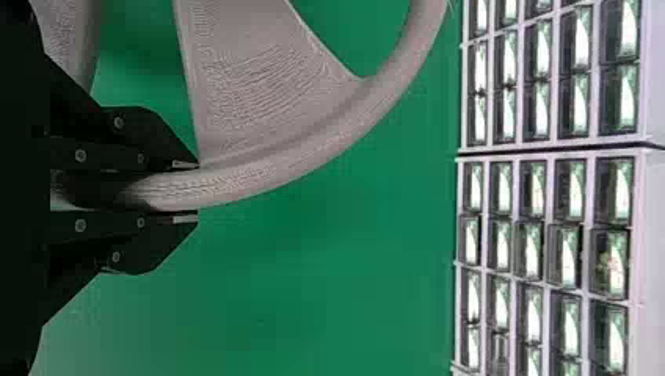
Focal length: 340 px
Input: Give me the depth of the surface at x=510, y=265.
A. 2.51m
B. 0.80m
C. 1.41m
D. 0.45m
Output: D
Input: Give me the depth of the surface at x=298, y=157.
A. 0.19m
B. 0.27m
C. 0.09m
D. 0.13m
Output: D
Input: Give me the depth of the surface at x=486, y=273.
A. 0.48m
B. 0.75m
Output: A
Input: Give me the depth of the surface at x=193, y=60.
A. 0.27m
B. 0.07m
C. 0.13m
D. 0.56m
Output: C
